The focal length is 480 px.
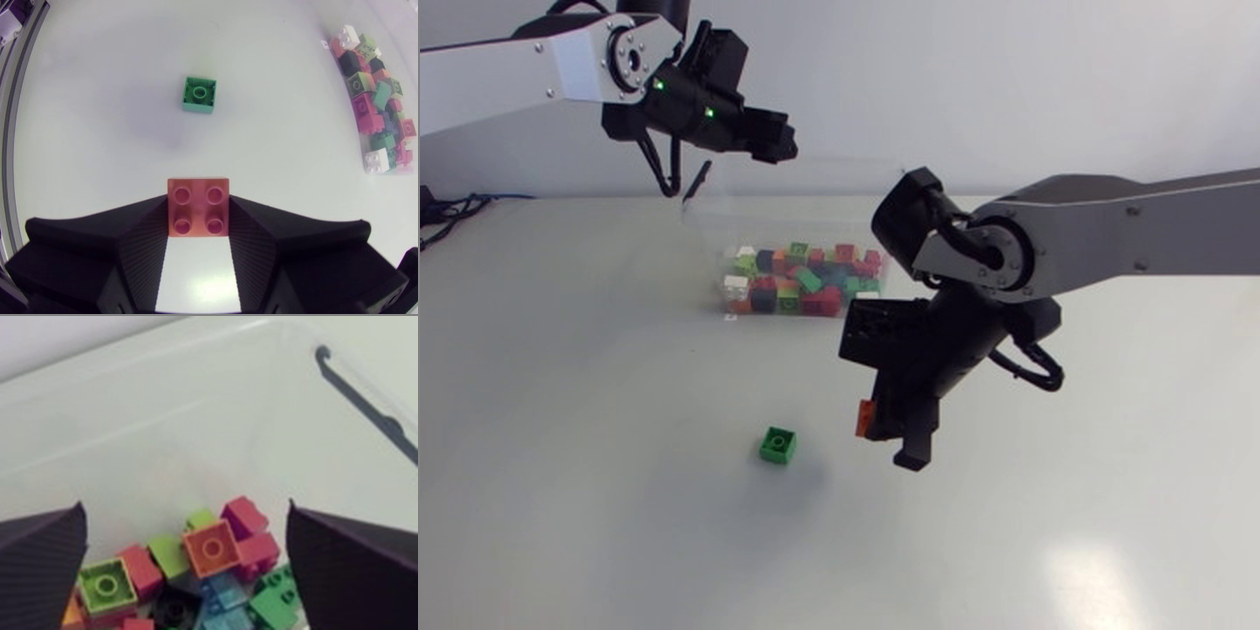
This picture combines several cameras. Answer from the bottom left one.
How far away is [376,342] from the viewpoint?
578mm

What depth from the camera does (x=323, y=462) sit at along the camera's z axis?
30.3 cm

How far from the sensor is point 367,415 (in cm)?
26.2

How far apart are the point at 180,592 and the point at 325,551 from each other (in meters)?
0.251

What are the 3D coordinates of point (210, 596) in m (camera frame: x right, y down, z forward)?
(0.001, 0.085, 0.322)

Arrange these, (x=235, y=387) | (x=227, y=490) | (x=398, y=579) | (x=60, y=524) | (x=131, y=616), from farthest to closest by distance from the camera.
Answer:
(x=227, y=490), (x=131, y=616), (x=235, y=387), (x=60, y=524), (x=398, y=579)

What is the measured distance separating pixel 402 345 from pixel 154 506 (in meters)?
0.431

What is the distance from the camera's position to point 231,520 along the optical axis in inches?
14.23

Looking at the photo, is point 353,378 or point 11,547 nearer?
point 11,547

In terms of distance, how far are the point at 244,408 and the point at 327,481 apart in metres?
0.071

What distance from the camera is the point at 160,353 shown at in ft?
0.800

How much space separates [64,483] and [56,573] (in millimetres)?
184

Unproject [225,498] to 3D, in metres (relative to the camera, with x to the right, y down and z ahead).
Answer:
(0.012, 0.020, 0.367)

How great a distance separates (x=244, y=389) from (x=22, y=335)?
28.2cm

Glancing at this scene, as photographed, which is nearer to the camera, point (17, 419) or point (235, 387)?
point (17, 419)

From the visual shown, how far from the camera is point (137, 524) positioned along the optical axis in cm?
33.1

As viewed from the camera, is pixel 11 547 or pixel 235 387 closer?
pixel 11 547

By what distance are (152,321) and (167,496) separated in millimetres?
308

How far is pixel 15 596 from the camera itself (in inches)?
2.85

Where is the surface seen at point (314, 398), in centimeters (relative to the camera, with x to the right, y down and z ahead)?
(6.5, -4.5, 28.9)

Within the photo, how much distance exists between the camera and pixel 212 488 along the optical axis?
348 millimetres

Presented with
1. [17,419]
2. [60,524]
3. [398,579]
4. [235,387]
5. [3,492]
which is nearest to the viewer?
[398,579]

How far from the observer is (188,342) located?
0.251 meters
